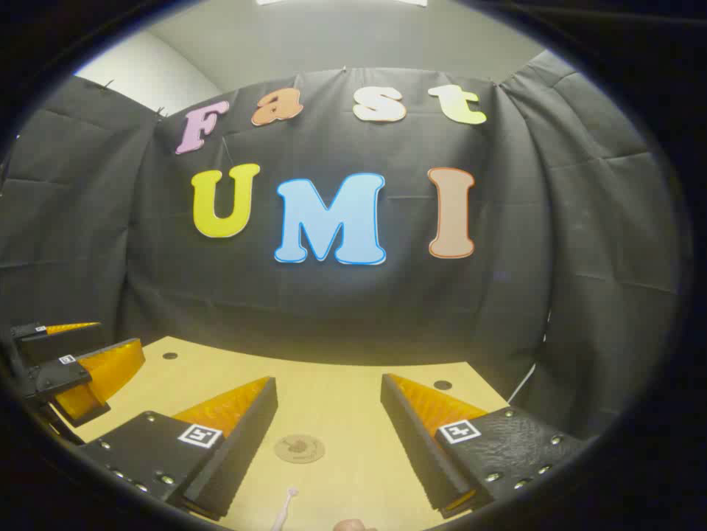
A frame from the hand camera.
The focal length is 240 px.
depth of pixel (410, 175):
67.0cm.
estimated depth of pixel (188, 189):
74.5cm.
pixel (260, 337) camera range:
74.5cm.
pixel (264, 156) vs pixel (507, 202) nearer:
Pixel (507, 202).
measured depth of pixel (356, 276):
69.7cm.
estimated depth of pixel (158, 171):
75.3cm.
distance from pixel (188, 189) to pixel (410, 175):
85.0cm.
